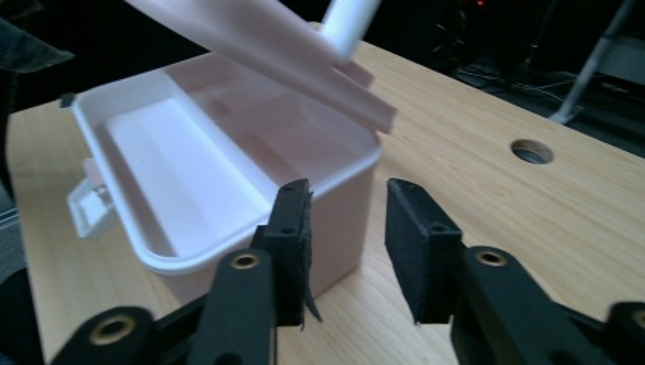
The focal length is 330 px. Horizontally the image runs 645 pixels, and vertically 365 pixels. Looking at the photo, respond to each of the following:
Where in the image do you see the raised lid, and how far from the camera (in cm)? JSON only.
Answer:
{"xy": [260, 31], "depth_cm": 11.8}

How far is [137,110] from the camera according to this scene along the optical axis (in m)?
0.296

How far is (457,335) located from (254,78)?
301mm

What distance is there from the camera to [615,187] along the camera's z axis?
1.183 feet

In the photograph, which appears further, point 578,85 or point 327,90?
point 578,85

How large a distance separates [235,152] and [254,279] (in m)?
0.179

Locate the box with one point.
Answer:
(198, 251)

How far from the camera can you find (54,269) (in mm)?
302

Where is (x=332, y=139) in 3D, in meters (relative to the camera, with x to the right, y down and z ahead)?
(0.008, -0.034, 0.258)

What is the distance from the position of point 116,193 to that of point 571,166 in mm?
456

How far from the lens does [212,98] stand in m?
0.310

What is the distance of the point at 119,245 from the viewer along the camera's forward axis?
319 millimetres

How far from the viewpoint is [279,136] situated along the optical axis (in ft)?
0.877

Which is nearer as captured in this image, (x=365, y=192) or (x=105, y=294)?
(x=365, y=192)

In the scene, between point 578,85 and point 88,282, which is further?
point 578,85

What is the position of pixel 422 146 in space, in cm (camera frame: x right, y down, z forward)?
(12.7, -4.5, 41.9)

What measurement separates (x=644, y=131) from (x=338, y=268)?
6.235 feet

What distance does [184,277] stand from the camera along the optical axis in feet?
0.514

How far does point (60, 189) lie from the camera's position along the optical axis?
377 mm
